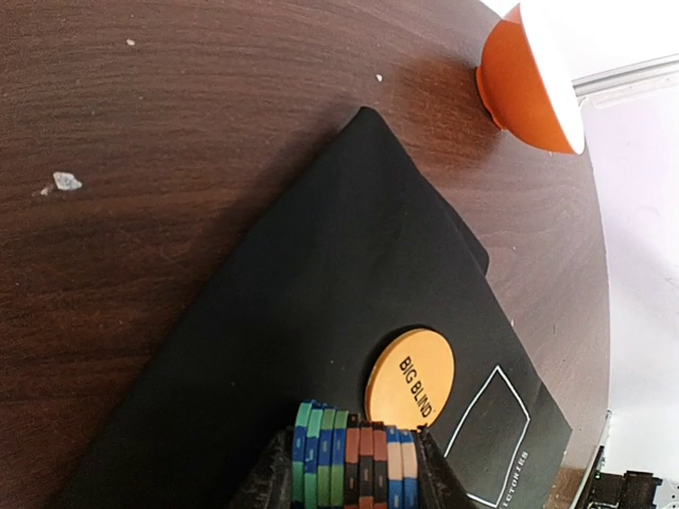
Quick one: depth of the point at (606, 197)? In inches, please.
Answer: Its depth is about 22.8 in.
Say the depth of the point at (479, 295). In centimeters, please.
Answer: About 17.6 cm from the camera.
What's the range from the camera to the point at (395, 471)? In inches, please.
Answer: 2.9 in.
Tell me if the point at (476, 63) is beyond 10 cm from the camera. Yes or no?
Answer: Yes
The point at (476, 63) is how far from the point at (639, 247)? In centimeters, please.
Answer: Around 58.6 cm, point to point.
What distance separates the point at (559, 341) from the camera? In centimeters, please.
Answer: The depth is 30.7 cm.
